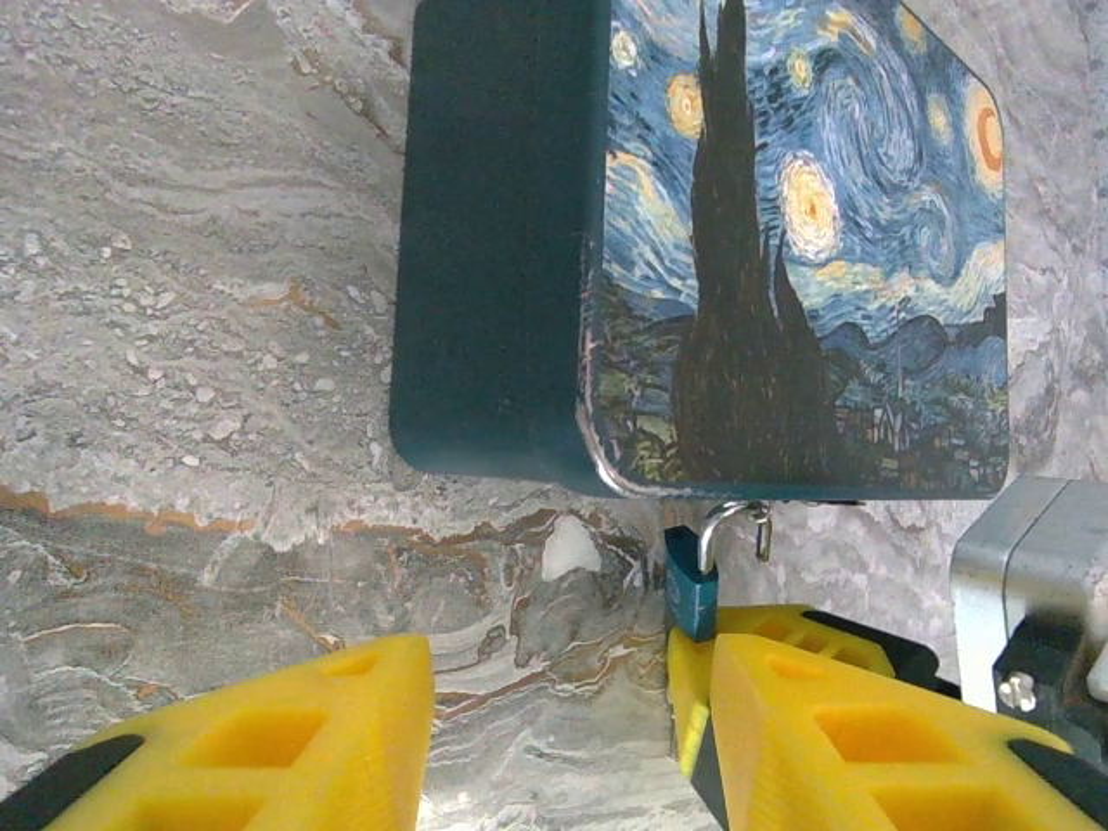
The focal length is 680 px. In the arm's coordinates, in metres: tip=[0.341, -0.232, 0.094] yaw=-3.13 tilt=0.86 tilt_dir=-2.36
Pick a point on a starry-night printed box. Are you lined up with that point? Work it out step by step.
Starry-night printed box: pixel (702, 229)
Going straight down, the gripper lands at: (351, 602)
Offset right in the picture ~ 0.031 m
Offset up in the picture ~ 0.070 m
Picture right, in the arm's axes = (cos(yaw), sin(yaw)) = (cos(-3.13), sin(-3.13)) = (-1.000, -0.012)
Picture up, in the arm's axes = (-sin(yaw), cos(yaw)) = (0.012, -1.000)
Move = offset right * picture right + offset up * picture up = 0.031 * (-1.000, -0.012) + 0.070 * (0.012, -1.000) = (-0.030, -0.070) m
Target = tip + move = (0.341, -0.232) + (-0.030, -0.070) = (0.311, -0.302) m
Length of the move = sqrt((-0.030)**2 + (-0.070)**2) = 0.076 m
Lined up (within 0.02 m)? 0.076 >= 0.02, so no
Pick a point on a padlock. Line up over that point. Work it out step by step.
Padlock: pixel (689, 587)
Going straight down, the gripper lands at: (351, 602)
Offset right in the picture ~ 0.093 m
Offset up in the picture ~ -0.003 m
Picture right, in the arm's axes = (cos(yaw), sin(yaw)) = (cos(-3.13), sin(-3.13)) = (-1.000, -0.012)
Picture up, in the arm's axes = (-sin(yaw), cos(yaw)) = (0.012, -1.000)
Move = offset right * picture right + offset up * picture up = 0.093 * (-1.000, -0.012) + (-0.003) * (0.012, -1.000) = (-0.093, 0.002) m
Target = tip + move = (0.341, -0.232) + (-0.093, 0.002) = (0.248, -0.230) m
Length of the move = sqrt((-0.093)**2 + 0.002**2) = 0.093 m
Lined up before moving (within 0.02 m)? 0.093 >= 0.02, so no
